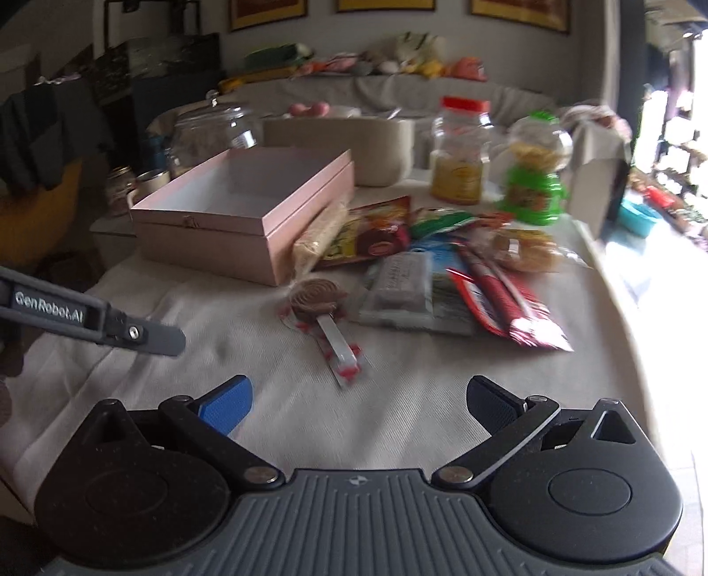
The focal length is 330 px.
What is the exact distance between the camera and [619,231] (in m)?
1.690

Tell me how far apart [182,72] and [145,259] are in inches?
95.46

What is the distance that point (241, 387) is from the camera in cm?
11.6

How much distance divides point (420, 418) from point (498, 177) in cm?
39.2

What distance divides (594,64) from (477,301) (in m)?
2.130

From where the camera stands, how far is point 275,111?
6.664 ft

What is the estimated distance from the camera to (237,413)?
0.110 m

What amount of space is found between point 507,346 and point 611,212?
2.091 metres

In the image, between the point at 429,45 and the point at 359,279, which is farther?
the point at 429,45

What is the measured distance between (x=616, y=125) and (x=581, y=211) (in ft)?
1.611

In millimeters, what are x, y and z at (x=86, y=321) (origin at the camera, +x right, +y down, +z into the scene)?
(-123, 9, 111)

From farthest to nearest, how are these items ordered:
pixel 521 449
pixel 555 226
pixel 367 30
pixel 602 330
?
1. pixel 367 30
2. pixel 555 226
3. pixel 602 330
4. pixel 521 449

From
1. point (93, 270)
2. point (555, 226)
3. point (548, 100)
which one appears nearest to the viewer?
point (555, 226)

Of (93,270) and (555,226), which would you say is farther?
(93,270)

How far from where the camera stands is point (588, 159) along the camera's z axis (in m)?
1.145

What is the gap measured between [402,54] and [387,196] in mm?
1893

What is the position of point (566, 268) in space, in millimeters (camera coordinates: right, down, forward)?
(230, -35, 313)

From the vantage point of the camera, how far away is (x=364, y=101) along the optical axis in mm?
1858

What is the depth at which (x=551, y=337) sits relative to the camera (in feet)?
0.740

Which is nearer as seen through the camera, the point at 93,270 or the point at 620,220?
the point at 93,270

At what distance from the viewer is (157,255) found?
0.325 meters

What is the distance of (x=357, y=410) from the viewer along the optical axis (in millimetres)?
193

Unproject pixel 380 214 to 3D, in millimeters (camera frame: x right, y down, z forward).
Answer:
(24, -94, 357)
